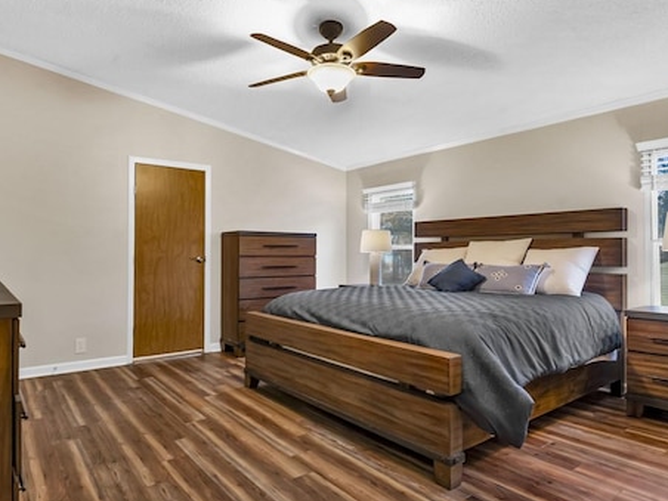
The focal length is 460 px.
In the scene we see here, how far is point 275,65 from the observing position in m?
3.45

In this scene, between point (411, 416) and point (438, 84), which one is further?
point (438, 84)

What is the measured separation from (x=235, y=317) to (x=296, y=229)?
1.42 meters

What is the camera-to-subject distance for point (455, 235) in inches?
180

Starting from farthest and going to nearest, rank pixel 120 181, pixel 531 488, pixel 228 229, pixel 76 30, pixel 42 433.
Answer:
pixel 228 229
pixel 120 181
pixel 76 30
pixel 42 433
pixel 531 488

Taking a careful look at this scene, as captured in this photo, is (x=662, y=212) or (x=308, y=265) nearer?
(x=662, y=212)

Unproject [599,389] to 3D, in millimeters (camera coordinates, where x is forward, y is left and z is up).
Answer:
(3423, -1904, -1002)

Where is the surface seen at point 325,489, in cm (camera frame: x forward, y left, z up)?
(199, 4, -104)

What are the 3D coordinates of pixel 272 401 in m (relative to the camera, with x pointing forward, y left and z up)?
(3.14, 0.43, -1.04)

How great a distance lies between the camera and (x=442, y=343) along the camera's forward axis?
2.17 metres

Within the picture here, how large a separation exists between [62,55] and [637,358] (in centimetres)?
466

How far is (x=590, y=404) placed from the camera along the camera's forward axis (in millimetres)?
3262

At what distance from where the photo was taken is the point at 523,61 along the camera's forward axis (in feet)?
10.2

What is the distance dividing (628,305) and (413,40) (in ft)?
8.25

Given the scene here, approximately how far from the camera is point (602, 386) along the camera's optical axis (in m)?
3.28

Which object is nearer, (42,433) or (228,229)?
(42,433)

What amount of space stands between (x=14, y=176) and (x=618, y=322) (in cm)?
479

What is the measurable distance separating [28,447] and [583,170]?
168 inches

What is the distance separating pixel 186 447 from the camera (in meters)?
2.38

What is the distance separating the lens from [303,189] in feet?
18.2

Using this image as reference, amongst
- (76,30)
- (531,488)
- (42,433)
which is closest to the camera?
(531,488)

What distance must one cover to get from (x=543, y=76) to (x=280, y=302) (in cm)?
248

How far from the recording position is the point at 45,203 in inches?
147
